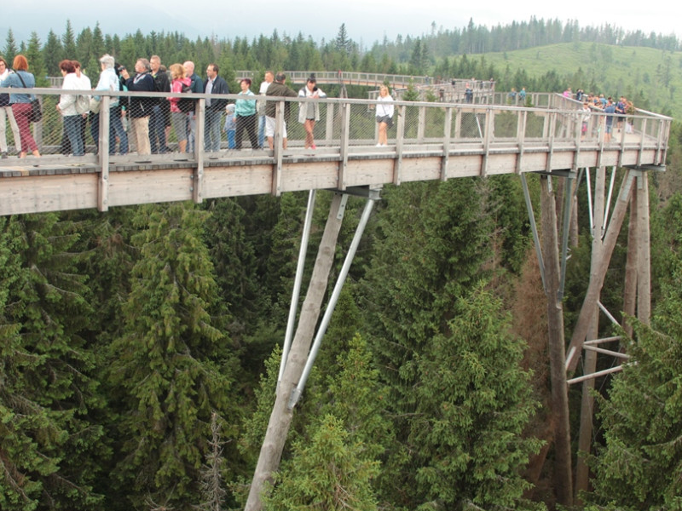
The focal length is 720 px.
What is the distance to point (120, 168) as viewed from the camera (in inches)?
303

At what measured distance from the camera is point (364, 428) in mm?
13945

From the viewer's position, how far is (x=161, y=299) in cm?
2277

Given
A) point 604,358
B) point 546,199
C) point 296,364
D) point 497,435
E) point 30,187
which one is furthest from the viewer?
point 604,358

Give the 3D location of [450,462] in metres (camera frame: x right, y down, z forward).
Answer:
(2.02, 3.82, 13.49)

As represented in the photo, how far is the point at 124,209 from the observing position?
104 feet

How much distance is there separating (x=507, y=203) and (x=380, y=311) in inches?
281

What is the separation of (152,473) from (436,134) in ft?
52.8

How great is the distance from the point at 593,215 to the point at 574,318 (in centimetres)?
936

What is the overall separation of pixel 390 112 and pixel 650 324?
837 cm

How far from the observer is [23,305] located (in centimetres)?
1976

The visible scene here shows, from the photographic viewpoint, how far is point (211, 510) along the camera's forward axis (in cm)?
1879

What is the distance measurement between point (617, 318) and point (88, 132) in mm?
24455

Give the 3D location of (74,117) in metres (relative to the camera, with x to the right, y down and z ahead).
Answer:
(-2.88, -1.50, 7.60)

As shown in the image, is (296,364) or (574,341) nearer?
(296,364)

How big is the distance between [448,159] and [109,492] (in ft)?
61.8

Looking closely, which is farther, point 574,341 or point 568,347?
point 568,347

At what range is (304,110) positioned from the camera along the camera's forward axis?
9.88m

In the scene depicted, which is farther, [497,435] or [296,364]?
[497,435]

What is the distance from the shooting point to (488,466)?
1341 centimetres

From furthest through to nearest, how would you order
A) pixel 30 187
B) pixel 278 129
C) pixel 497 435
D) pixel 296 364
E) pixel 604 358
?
pixel 604 358, pixel 497 435, pixel 296 364, pixel 278 129, pixel 30 187

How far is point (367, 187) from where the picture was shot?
39.0 feet

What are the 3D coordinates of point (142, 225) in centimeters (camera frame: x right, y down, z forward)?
(-711, -109, 2545)
